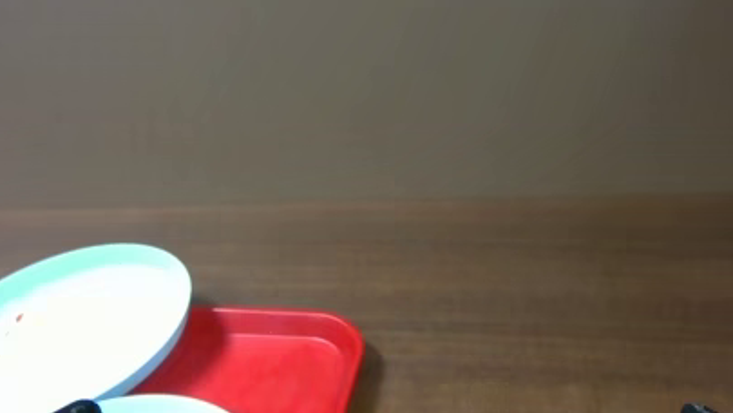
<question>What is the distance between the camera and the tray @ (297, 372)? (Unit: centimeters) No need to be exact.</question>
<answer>39</answer>
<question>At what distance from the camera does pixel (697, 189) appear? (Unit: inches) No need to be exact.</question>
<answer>22</answer>
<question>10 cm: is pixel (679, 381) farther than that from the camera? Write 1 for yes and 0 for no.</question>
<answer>1</answer>
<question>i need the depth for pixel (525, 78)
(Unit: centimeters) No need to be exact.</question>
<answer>56</answer>
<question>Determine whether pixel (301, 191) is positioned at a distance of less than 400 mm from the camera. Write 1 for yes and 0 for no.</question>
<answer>0</answer>
